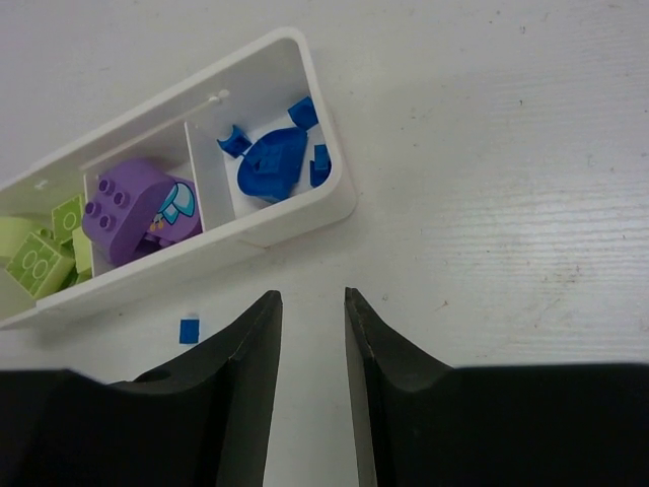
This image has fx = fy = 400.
If this photo were flipped vertically, would the green bricks at (41, 257) appear on the right or left side of the gripper?
left
Which image half, right or left, should the arm drop a lid in so it shares a side with the green bricks at (41, 257)?
left
